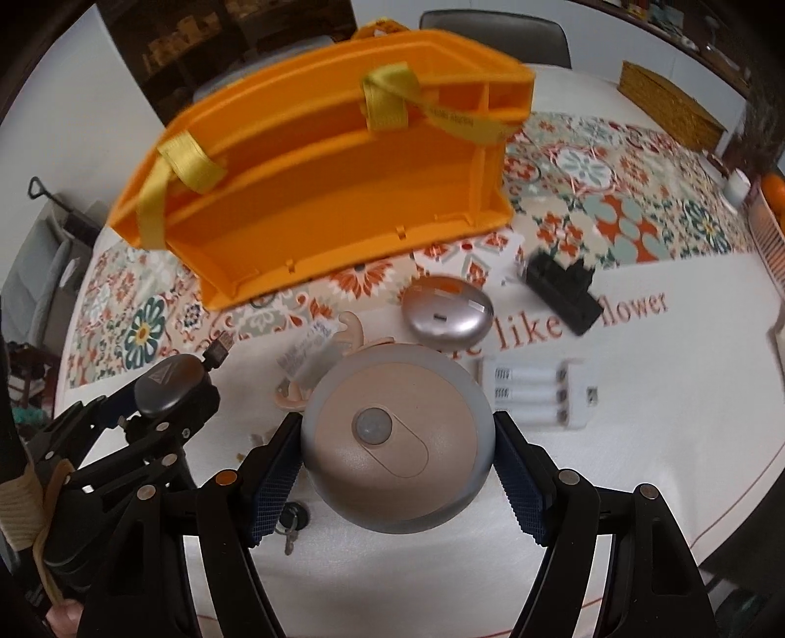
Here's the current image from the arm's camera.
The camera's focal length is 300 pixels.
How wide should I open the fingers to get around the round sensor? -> 1.2 cm
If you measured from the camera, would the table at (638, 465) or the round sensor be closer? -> The round sensor
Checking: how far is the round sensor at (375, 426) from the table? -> 20.7 cm
